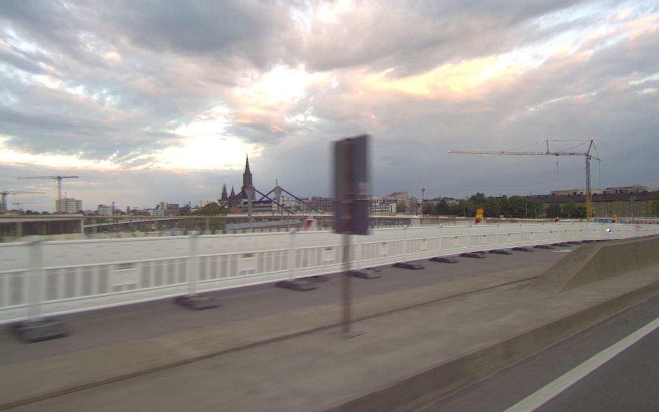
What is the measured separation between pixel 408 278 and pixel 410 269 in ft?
5.21

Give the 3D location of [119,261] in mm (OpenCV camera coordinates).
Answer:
(-2891, 728, 5908)

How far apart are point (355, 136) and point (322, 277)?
5390 millimetres

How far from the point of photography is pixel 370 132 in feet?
13.6

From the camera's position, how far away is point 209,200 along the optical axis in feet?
209

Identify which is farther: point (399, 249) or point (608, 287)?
point (399, 249)

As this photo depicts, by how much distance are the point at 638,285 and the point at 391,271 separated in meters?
4.94

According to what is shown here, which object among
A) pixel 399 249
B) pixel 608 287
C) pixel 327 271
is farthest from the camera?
pixel 399 249

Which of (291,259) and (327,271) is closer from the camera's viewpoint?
(291,259)

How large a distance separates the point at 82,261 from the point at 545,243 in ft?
62.3

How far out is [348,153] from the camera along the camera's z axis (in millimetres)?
4274

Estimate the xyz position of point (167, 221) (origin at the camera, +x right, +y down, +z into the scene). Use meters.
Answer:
(-5.79, 0.55, 15.42)

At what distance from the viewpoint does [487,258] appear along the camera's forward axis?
13989 millimetres

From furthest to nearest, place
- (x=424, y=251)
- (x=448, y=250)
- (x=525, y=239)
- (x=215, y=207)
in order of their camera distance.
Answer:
(x=215, y=207)
(x=525, y=239)
(x=448, y=250)
(x=424, y=251)

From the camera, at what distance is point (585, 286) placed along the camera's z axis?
696 centimetres

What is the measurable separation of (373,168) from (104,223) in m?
12.5

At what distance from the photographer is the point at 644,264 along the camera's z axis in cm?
939

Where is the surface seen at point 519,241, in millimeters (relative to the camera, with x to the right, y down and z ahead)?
(7746, 1382, 17963)

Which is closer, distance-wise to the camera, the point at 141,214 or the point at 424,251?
the point at 424,251

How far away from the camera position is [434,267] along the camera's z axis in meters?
11.6

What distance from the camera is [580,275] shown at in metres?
7.00

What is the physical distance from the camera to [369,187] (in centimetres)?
416

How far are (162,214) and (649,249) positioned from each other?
46.2 feet
